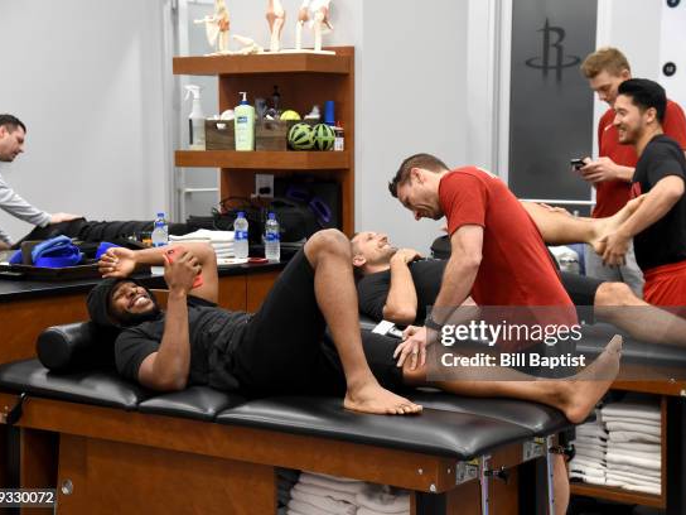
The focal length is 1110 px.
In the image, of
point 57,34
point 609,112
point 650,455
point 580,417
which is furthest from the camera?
point 57,34

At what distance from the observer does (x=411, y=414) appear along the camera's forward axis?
2.94 meters

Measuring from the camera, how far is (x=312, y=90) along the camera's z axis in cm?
580

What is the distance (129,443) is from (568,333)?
1.39 meters

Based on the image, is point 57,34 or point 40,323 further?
point 57,34

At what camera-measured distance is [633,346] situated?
3.76m

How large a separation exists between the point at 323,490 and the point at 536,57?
3.49 meters

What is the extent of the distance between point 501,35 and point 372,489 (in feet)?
11.8

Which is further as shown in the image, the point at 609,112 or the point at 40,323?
the point at 609,112

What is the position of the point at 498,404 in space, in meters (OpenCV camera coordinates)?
(0.43, 0.41, 3.08)

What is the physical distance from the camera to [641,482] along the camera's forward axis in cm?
384

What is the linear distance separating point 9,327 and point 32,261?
458 millimetres

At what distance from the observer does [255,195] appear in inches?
239

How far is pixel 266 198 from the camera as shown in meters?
5.95

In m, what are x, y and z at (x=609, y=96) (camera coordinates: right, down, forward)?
(1.16, -0.70, 4.78)

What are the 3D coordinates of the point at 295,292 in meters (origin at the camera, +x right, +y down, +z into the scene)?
(-0.13, 0.10, 3.15)

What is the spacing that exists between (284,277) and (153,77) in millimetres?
4542

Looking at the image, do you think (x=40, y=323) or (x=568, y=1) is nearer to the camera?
(x=40, y=323)

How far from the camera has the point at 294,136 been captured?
5.56 metres

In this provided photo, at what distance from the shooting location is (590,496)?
13.3ft

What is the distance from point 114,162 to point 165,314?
4018 mm

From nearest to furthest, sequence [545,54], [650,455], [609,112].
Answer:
[650,455] → [609,112] → [545,54]

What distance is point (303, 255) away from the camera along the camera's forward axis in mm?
3164
